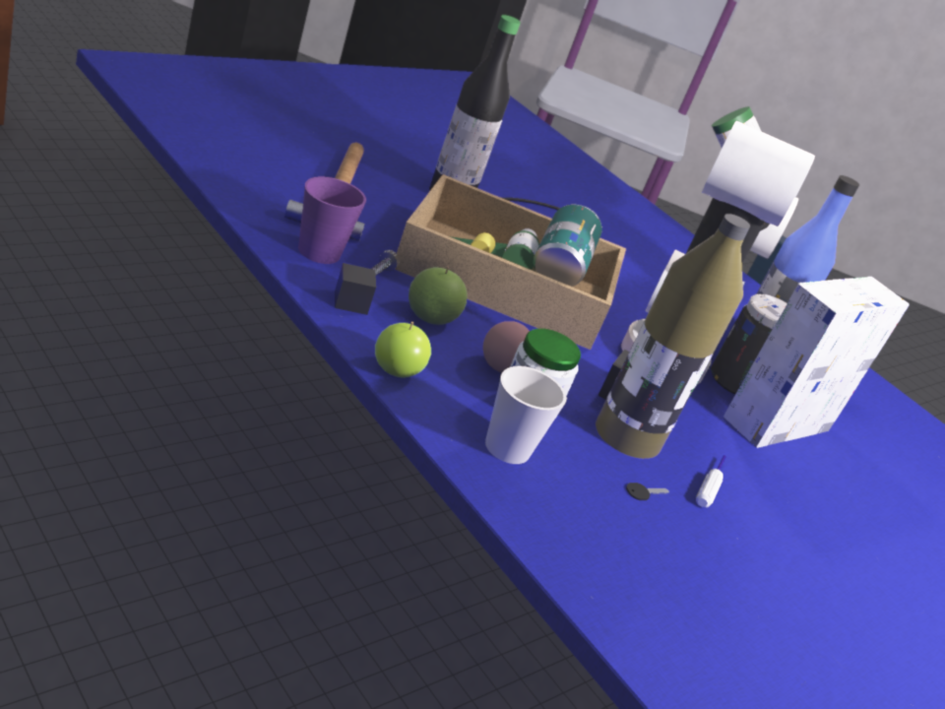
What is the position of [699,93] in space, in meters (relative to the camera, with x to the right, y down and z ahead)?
(0.797, -0.919, 3.719)

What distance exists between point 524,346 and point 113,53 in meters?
0.98

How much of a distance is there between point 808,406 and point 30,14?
3050mm

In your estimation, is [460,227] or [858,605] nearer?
[858,605]

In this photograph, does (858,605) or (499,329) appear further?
(499,329)

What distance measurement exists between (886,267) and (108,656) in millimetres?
3153

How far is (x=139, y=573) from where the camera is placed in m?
1.75

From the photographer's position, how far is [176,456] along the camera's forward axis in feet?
6.57

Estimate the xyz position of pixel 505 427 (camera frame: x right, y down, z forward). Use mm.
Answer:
(37, 81, 1174)

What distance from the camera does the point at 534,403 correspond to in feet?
4.00

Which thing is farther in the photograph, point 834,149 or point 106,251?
point 834,149

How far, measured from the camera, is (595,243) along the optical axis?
148.0 cm

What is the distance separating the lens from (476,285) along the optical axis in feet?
4.80

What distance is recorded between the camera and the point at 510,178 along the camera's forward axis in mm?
1883

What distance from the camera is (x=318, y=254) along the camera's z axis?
1422 mm

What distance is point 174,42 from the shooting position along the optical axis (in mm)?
3670

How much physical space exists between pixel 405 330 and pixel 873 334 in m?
0.62

